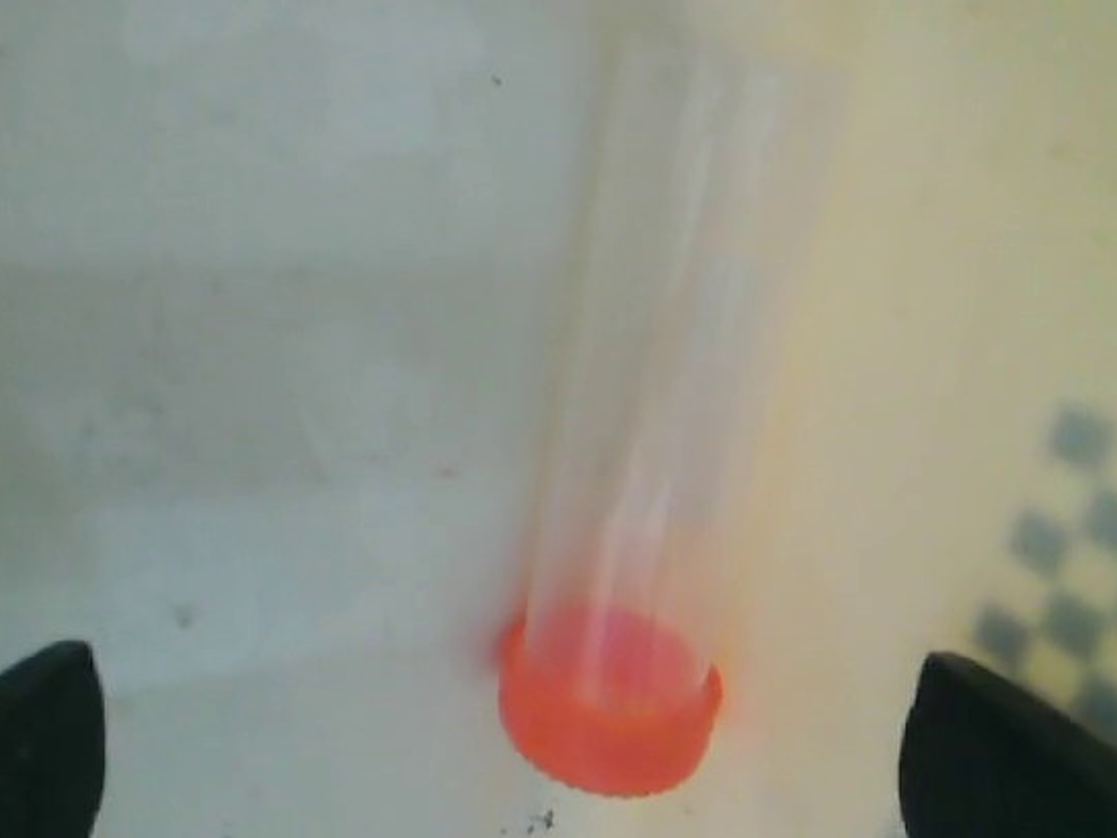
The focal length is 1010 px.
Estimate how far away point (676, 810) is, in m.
0.177
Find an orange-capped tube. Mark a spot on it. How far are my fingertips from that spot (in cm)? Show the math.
Where the fingertips would meet: at (519, 718), depth ≈ 12.0 cm
Orange-capped tube: at (612, 689), depth ≈ 15.4 cm
Ahead = object depth - fingertip depth = 15.4 - 12.0 = 3.4 cm
Right of the fingertips ≈ 1.4 cm
Down from the fingertips ≈ 0.4 cm
Total distance = √(ahead² + right² + down²) = √(3.4² + 1.4² + 0.4²) = 3.7 cm
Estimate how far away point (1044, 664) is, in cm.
10.9
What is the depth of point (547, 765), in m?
0.151
